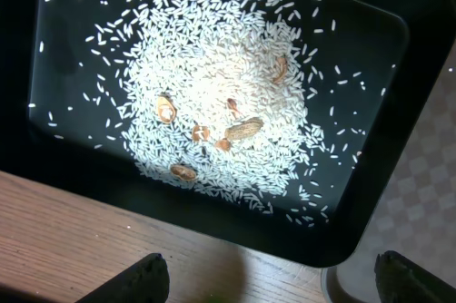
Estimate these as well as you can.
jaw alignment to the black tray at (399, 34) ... right 0.088 m and up 0.063 m
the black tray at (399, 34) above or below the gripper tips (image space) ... above
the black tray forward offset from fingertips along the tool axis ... 0.144 m
